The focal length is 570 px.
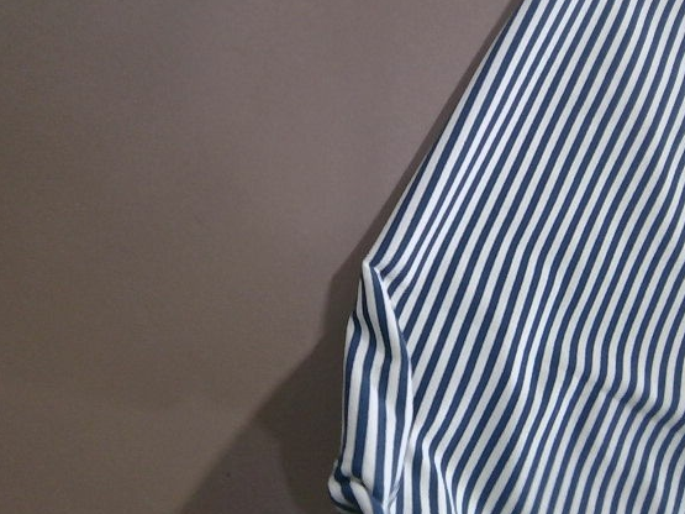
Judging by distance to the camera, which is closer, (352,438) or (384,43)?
(352,438)

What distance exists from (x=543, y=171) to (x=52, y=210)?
0.19 meters

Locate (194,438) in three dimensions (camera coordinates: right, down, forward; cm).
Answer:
(-5.3, 6.4, 20.4)

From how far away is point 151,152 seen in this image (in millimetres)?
210

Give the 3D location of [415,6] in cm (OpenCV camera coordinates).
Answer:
(3.0, -10.2, 23.2)

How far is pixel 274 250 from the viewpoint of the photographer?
0.703 ft

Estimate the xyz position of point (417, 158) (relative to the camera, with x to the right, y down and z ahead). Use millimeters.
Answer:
(30, -39, 226)

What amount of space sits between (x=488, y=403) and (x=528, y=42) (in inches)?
5.75

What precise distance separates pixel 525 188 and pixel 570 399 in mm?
85

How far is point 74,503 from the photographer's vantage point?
0.642 feet

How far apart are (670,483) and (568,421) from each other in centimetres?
5.1

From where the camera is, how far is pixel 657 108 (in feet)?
0.80

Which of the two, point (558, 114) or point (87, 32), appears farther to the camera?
point (558, 114)

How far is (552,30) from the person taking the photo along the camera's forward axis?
0.24 meters

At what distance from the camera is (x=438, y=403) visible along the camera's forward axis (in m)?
0.21

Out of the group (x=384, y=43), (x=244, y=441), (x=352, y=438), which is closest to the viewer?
(x=352, y=438)

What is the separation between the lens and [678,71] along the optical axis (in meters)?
0.25

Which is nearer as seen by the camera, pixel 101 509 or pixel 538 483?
pixel 101 509

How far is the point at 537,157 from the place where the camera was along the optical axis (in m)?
0.23

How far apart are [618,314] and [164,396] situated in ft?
0.59

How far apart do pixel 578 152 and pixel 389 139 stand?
0.08 m

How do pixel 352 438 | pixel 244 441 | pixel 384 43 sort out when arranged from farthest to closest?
1. pixel 384 43
2. pixel 244 441
3. pixel 352 438

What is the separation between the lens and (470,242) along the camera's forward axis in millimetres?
224
